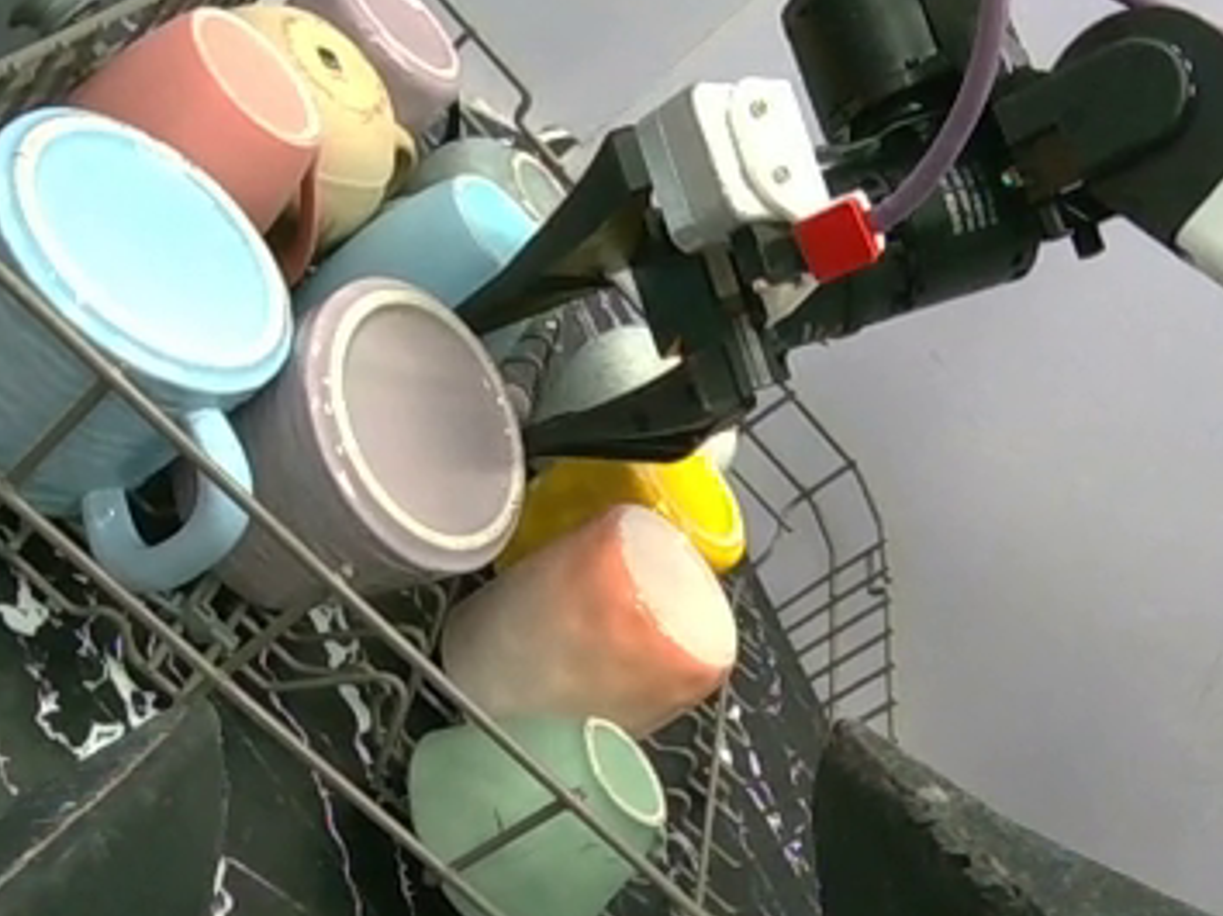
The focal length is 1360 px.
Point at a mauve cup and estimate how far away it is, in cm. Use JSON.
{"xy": [388, 437], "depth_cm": 43.9}
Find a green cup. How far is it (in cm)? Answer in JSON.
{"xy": [557, 876], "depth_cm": 45.1}
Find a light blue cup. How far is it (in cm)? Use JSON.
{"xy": [133, 247], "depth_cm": 39.1}
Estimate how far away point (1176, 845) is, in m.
0.732
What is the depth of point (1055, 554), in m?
0.781
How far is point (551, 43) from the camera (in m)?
0.909
